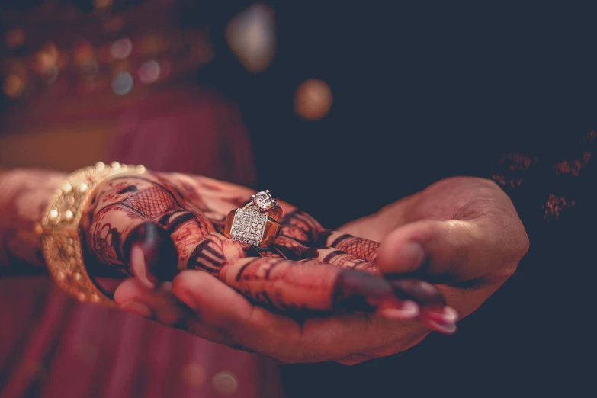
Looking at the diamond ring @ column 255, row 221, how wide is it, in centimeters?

2.3 centimeters

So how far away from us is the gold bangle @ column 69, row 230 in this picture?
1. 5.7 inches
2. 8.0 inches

2. 8.0 inches

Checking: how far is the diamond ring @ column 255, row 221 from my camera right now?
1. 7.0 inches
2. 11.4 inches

1. 7.0 inches

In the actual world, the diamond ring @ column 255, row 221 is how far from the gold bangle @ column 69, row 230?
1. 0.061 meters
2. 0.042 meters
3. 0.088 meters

3. 0.088 meters

